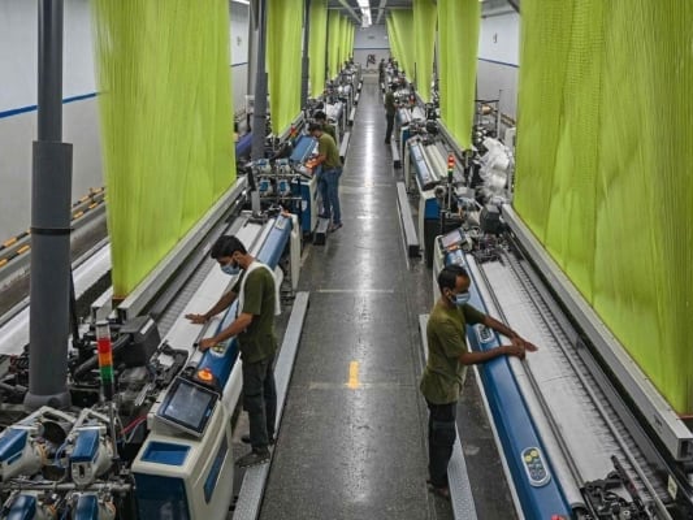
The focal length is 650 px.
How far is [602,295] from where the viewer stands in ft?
11.1

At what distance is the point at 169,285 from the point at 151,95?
1.51m

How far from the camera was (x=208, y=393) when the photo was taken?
3.53 meters

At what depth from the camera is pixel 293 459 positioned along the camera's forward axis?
4.85 m

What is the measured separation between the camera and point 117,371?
3.57 metres

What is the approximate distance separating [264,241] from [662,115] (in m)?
4.54

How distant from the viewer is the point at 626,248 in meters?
2.98

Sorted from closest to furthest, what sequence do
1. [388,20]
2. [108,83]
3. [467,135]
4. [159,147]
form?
[108,83] < [159,147] < [467,135] < [388,20]

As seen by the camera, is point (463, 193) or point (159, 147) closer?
point (159, 147)

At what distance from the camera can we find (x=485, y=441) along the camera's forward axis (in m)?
4.99

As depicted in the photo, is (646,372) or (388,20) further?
(388,20)

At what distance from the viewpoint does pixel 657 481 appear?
269 cm

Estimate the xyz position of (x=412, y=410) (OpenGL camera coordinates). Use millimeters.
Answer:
(566, -1279, -5500)

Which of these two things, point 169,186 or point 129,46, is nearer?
point 129,46

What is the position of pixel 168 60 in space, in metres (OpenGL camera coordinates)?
(-1.22, 1.37, -4.47)

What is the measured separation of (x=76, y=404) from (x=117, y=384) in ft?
0.79

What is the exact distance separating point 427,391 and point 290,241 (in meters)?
3.54

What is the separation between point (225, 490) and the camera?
3.73 m

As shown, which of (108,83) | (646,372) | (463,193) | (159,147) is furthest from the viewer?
(463,193)

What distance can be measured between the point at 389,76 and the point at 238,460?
2587 centimetres

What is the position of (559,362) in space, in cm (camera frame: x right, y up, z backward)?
(124, -59, -374)

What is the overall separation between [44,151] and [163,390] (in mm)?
1451

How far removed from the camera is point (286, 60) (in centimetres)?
1050
